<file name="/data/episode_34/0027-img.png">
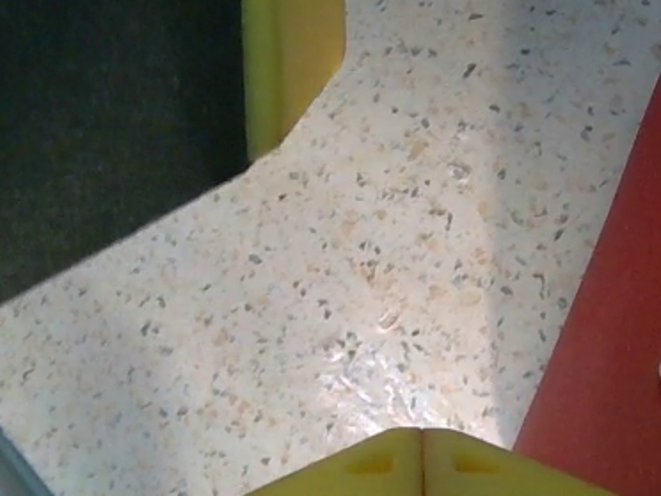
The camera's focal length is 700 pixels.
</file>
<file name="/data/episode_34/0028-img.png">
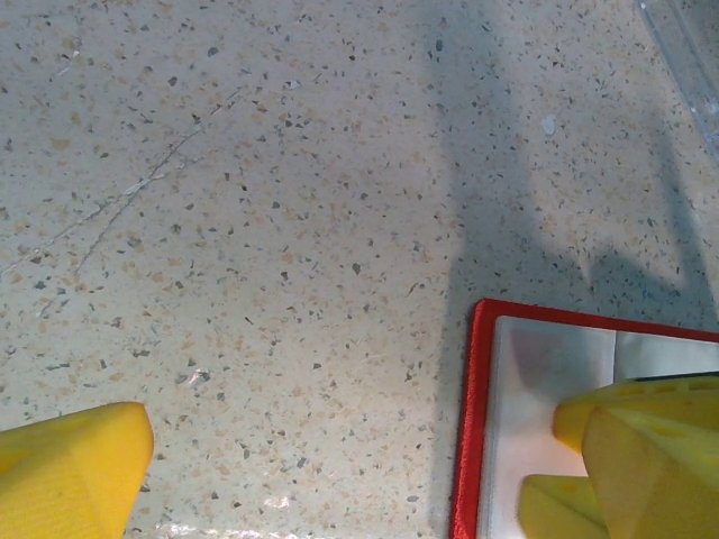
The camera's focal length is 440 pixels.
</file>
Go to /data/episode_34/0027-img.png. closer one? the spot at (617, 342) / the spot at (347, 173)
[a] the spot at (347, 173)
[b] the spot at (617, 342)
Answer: b
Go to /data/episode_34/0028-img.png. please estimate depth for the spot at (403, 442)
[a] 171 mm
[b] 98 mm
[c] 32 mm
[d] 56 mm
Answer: a
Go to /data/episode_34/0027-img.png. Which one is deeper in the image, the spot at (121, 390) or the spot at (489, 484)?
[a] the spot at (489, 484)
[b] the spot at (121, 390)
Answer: b
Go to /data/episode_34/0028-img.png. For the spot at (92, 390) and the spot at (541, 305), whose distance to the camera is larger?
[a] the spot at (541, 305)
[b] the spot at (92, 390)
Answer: a
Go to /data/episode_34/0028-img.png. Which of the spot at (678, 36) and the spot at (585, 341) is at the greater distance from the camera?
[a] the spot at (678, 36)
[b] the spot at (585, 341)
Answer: a
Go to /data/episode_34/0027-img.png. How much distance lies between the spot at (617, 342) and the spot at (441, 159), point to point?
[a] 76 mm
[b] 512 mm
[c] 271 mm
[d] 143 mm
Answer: a
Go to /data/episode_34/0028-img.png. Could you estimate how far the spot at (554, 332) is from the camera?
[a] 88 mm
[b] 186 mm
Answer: b
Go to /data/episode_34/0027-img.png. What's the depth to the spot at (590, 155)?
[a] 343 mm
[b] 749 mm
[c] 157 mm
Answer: c
